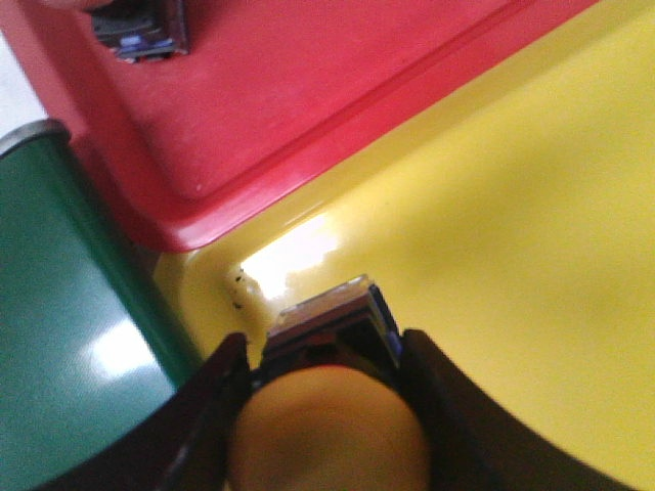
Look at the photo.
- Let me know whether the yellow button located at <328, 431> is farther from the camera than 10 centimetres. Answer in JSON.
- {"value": false}
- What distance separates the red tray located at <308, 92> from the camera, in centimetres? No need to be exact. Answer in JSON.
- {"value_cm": 24}
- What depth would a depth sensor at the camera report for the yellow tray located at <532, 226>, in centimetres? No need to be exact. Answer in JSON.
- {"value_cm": 24}
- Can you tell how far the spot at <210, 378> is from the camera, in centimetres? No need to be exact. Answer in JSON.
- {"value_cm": 9}
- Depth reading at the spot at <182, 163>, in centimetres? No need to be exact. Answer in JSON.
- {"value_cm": 25}
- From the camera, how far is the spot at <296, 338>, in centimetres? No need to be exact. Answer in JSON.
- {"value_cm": 12}
